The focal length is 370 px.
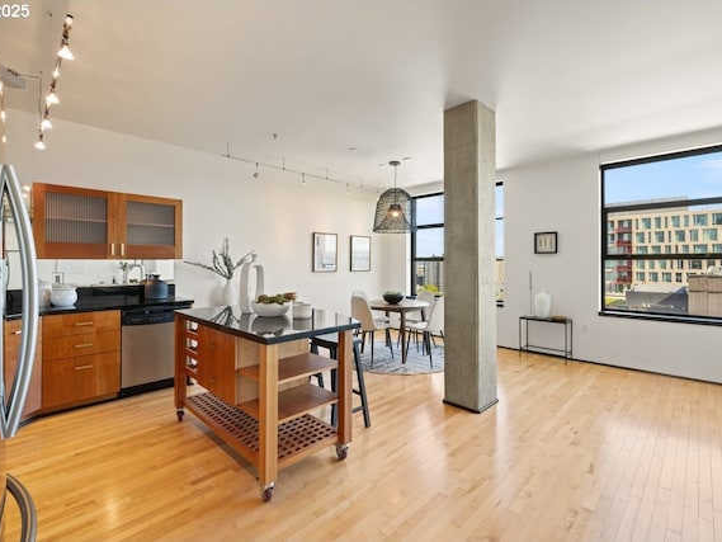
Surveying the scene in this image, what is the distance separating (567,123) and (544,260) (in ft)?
6.97

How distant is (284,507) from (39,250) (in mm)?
3308

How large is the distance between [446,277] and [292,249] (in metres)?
3.00

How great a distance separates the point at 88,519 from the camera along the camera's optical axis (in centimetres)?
198

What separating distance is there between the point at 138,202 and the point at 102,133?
2.72ft

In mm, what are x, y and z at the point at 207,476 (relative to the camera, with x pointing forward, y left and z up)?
(2337, 948, -1277)

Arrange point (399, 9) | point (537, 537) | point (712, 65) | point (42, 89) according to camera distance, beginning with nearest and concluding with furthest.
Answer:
point (537, 537)
point (399, 9)
point (712, 65)
point (42, 89)

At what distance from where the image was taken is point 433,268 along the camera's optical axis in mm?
7061

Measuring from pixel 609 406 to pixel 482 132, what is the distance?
9.19 feet

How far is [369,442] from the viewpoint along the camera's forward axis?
2.74 m

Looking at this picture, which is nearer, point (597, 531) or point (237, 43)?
point (597, 531)

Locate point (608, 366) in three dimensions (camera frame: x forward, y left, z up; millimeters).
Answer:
(4645, -3219, -1234)

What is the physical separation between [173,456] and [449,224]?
289 centimetres

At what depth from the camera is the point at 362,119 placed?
3782mm

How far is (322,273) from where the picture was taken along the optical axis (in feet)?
20.5

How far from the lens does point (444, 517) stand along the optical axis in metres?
1.92

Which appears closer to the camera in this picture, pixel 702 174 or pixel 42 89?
pixel 42 89

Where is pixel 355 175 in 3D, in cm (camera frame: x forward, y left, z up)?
(617, 7, 159)

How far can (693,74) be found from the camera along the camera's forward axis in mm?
2734

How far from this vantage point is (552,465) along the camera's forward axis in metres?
2.37

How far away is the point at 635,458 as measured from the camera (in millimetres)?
2428

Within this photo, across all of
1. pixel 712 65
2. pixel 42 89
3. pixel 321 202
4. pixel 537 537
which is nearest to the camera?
pixel 537 537

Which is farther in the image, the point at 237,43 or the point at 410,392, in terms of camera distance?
the point at 410,392
